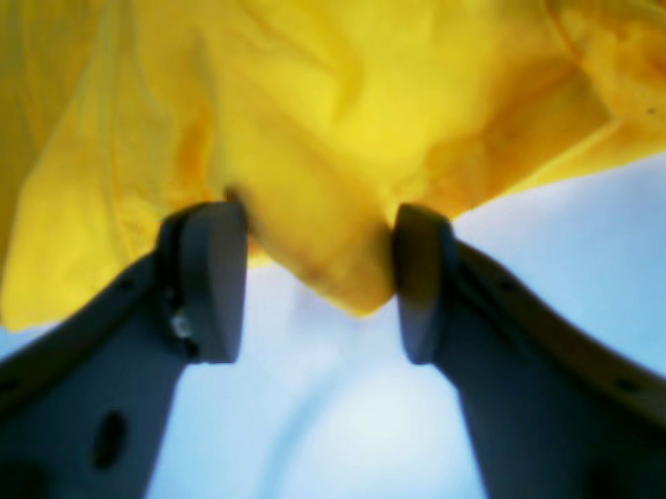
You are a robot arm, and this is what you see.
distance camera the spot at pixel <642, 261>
Around 137 millimetres
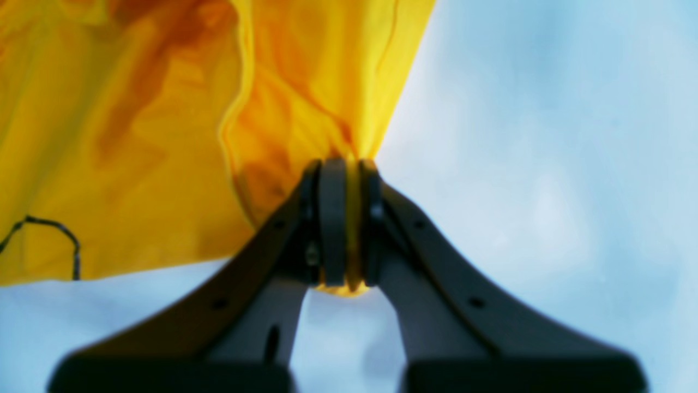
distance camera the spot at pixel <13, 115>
Around 123 millimetres
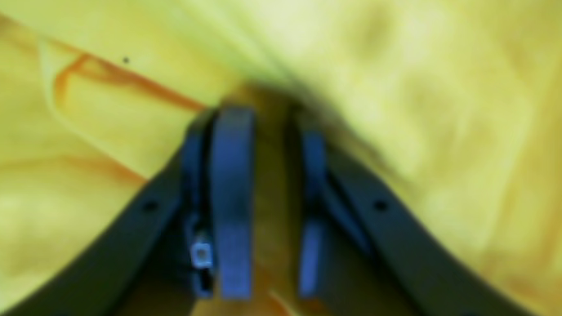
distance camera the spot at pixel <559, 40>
Around 110 millimetres
